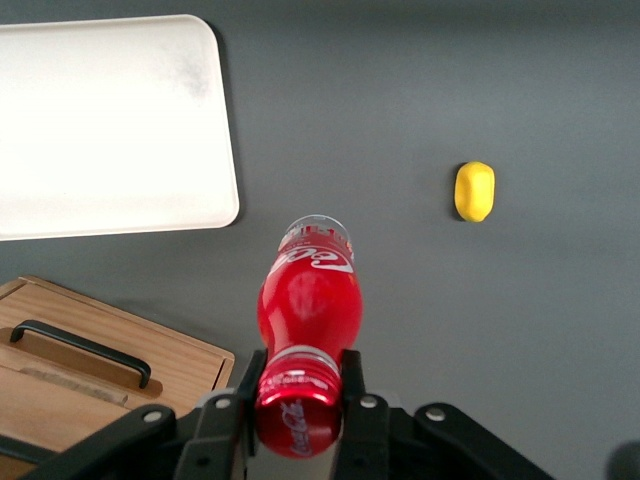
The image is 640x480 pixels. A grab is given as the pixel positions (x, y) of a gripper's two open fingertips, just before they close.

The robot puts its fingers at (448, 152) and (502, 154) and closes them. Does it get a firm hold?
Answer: No

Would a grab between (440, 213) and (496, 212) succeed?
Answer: Yes

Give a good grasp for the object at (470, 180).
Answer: [[446, 205], [497, 175]]

